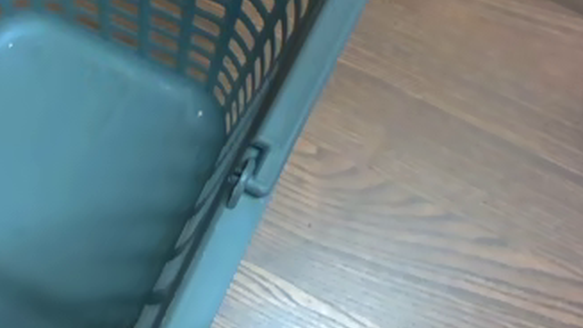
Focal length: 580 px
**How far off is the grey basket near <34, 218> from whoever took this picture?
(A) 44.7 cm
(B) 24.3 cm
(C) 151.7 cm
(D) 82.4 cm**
A

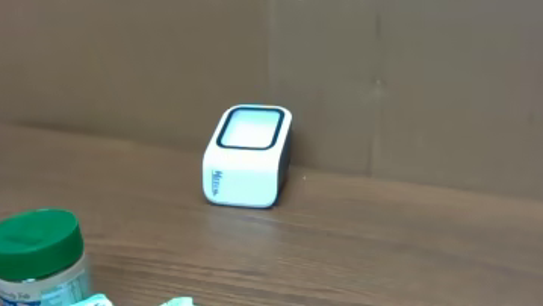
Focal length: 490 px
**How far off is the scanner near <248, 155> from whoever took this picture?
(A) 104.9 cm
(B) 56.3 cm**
B

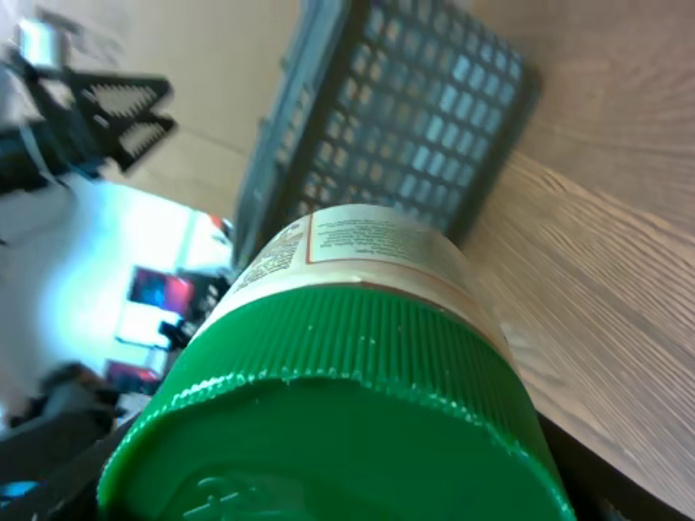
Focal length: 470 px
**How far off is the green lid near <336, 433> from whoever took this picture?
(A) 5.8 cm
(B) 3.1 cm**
A

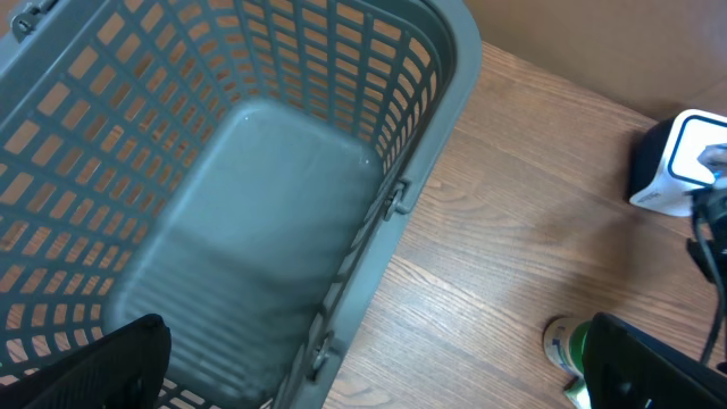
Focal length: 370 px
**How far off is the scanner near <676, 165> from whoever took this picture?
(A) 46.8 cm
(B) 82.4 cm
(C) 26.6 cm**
A

